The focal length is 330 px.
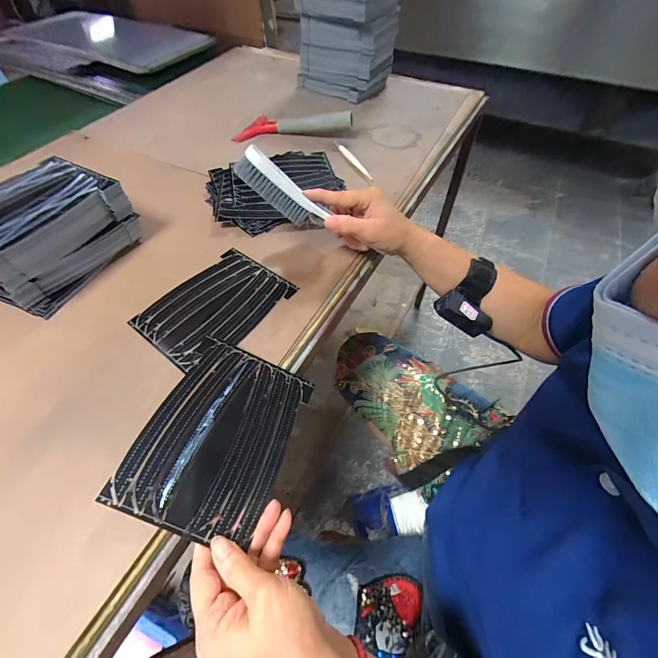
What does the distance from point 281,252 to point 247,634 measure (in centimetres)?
37.2

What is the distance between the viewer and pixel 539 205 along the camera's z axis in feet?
5.128

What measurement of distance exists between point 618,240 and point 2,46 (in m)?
2.261

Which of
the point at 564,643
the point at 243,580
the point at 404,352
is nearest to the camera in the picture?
the point at 564,643

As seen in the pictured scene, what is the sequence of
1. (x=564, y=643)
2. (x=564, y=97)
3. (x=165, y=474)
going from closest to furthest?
(x=564, y=643), (x=165, y=474), (x=564, y=97)

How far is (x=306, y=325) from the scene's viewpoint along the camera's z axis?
0.369m

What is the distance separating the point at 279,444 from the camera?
0.307 meters

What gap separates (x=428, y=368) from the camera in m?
0.591

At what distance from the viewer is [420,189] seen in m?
0.524

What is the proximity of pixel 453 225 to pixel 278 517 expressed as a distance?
1508mm

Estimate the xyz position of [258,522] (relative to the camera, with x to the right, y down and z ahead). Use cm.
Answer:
(-5.8, 15.9, 27.0)

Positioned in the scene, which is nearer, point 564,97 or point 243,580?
point 243,580

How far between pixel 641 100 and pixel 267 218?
4.946 ft

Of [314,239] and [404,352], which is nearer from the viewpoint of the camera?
[314,239]

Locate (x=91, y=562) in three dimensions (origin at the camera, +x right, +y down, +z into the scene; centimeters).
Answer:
(-17.5, 17.3, 24.3)

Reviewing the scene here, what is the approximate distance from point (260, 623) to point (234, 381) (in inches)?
7.10

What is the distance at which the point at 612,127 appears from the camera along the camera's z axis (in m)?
1.204

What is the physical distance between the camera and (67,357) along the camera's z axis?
33.5cm

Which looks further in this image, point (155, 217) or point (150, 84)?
point (150, 84)

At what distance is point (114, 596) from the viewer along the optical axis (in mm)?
234

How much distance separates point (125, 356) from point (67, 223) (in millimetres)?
174

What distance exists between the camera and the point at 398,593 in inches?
15.46

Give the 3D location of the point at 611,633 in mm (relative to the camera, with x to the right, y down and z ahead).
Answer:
(132, 142, 153)
